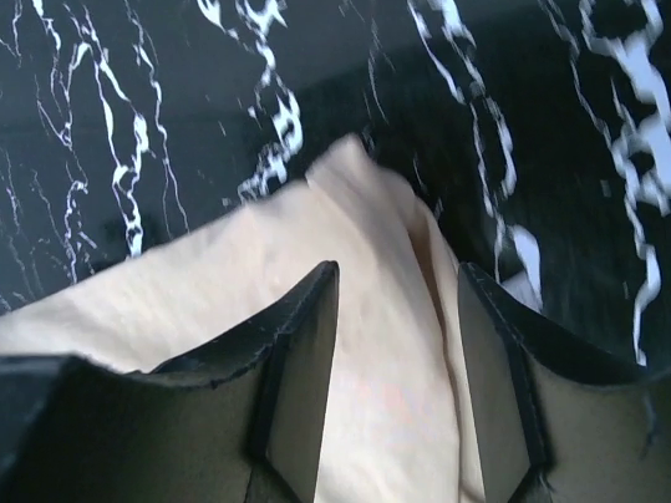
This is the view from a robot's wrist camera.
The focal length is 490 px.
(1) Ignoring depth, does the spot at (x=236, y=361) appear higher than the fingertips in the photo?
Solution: no
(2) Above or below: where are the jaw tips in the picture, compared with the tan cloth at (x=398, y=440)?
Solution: above
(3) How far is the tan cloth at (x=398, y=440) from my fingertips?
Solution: 11.9 centimetres
